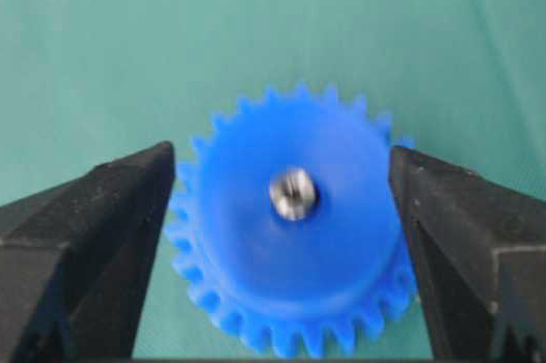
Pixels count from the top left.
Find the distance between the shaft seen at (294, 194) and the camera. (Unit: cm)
~18.4 centimeters
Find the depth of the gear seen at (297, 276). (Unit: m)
~0.179 meters
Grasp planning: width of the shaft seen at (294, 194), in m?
~0.012 meters
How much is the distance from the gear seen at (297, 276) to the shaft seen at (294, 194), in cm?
~2.2 centimeters
